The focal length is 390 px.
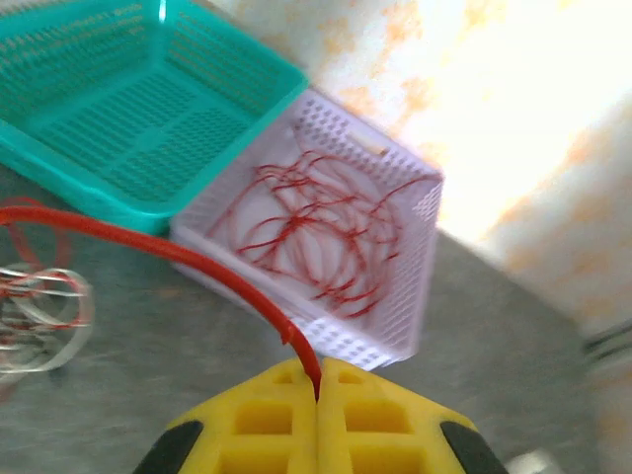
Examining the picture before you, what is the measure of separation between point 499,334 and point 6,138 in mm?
597

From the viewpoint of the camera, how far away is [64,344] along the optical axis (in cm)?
32.1

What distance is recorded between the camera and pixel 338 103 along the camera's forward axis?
0.586 m

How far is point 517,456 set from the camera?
0.430m

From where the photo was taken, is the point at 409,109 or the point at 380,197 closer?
the point at 409,109

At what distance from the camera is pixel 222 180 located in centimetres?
42.1

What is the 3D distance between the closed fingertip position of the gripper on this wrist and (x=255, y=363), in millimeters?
305

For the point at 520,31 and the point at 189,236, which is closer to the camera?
the point at 189,236

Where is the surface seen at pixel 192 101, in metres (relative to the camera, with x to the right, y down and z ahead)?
(-0.189, -0.196, 0.568)

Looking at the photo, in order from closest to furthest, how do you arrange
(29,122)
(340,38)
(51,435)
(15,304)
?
(51,435) < (15,304) < (29,122) < (340,38)

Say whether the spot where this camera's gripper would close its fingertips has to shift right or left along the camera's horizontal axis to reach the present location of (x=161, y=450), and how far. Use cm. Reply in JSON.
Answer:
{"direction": "left", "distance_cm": 2.4}

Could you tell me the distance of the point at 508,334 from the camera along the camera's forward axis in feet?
1.818

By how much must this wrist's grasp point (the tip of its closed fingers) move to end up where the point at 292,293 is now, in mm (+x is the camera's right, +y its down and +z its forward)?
(-25, 18, 252)

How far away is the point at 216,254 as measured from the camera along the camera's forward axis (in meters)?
0.339

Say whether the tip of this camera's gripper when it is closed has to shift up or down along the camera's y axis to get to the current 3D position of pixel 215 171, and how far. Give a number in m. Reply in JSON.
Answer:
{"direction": "up", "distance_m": 0.094}

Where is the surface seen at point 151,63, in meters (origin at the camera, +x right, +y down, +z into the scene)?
(-0.250, -0.253, 0.568)

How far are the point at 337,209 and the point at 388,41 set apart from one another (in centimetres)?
23.4

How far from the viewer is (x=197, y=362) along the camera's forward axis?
1.167 feet

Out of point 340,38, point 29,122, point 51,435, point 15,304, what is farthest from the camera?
point 340,38

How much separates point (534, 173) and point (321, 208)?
0.303 metres

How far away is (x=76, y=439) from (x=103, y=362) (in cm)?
5.9

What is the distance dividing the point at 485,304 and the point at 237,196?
392mm

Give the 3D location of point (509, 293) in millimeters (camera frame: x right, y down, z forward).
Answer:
(301, 95, 611)

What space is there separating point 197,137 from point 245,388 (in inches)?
19.82

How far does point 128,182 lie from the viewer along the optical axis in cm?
43.9

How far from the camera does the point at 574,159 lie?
505mm
